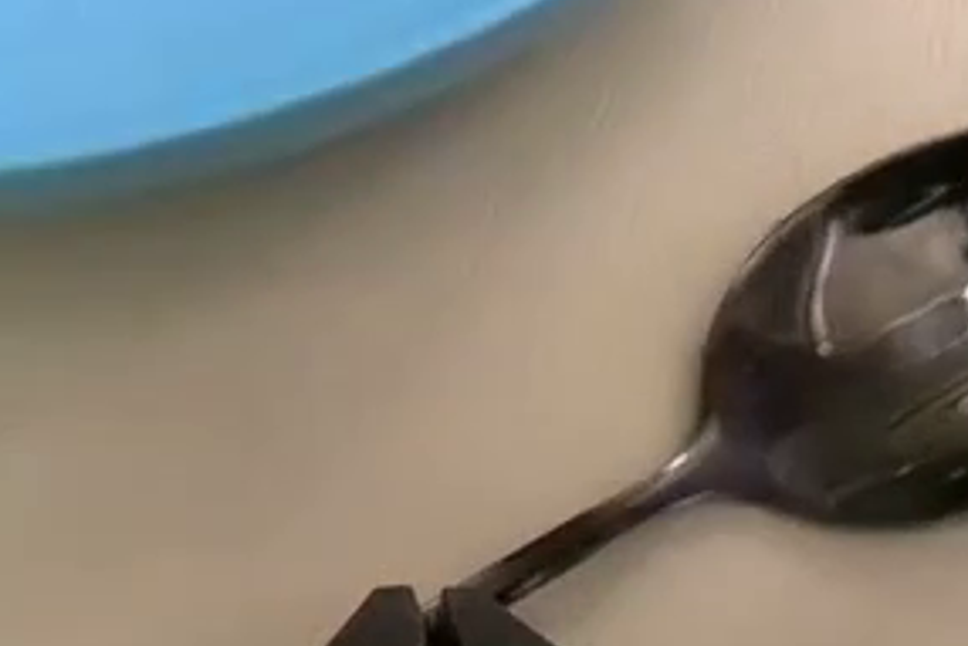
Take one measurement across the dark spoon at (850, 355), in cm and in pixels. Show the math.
Actual size ~ 3.9 cm
Edges: (801, 207), (907, 525)
Size in pixels = sqrt((907 - 801)**2 + (525 - 207)**2) = 335 px
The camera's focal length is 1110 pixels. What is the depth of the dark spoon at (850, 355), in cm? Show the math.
Depth = focal length * actual size / size in pixels = 1110 * 3.9 / 335 = 12.9 cm
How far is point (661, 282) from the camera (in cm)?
13.7
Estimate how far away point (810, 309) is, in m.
0.127
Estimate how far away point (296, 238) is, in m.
0.141
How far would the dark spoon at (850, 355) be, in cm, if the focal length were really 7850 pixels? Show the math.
Depth = focal length * actual size / size in pixels = 7850 * 3.9 / 335 = 91.4 cm
